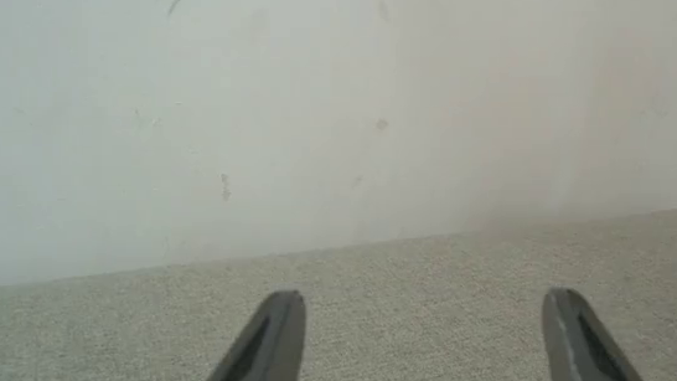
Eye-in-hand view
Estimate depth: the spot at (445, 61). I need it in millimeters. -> 505
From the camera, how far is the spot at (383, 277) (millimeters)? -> 332
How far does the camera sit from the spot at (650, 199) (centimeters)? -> 65.9
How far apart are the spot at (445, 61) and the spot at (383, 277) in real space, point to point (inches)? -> 9.4
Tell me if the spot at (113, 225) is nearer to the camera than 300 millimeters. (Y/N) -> N
